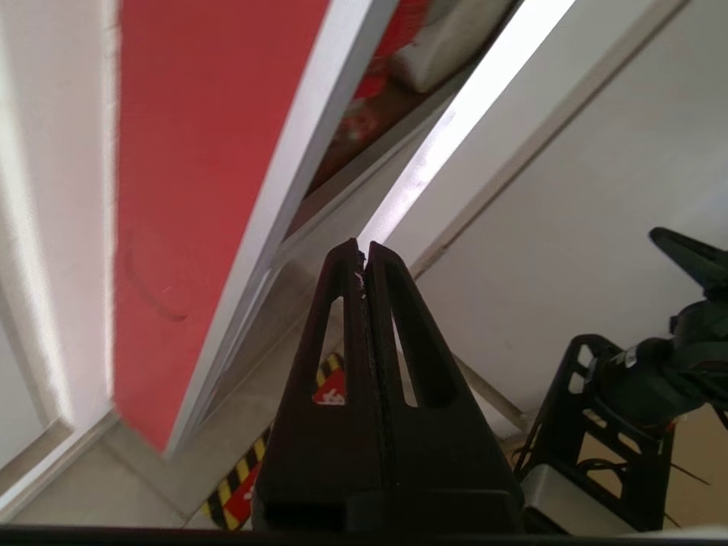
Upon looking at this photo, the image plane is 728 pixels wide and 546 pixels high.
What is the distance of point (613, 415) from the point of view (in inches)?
24.27

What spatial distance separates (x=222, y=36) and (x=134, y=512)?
1.321 metres

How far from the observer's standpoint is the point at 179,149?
0.410 m

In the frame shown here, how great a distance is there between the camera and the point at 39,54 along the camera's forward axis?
1.169 ft

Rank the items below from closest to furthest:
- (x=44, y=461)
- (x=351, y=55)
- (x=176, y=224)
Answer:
(x=351, y=55)
(x=176, y=224)
(x=44, y=461)

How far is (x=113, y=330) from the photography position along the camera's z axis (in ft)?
2.309

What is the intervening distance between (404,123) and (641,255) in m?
0.792

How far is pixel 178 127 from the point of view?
39.5 cm

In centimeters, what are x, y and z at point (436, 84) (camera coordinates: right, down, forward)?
(10.1, -27.1, 73.0)

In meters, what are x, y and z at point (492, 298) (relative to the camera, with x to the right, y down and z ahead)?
(0.364, 0.074, 1.470)

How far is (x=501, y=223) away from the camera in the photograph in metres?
1.311

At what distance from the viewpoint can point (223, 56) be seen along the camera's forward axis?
1.096 ft

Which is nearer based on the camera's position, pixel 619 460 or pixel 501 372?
pixel 619 460

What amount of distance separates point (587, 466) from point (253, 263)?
0.444 metres

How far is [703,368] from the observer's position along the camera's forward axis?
0.524 m

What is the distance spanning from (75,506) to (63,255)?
38.27 inches

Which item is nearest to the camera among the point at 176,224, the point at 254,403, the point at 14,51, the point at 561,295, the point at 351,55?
the point at 351,55

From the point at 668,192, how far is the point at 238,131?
1030 millimetres

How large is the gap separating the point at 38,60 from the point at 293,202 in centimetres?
22.5

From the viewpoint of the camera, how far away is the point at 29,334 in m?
0.599

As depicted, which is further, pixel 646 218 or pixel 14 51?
pixel 646 218

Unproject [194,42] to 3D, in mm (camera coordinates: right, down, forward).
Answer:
(-120, -162, 340)

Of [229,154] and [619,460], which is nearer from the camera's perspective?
[229,154]
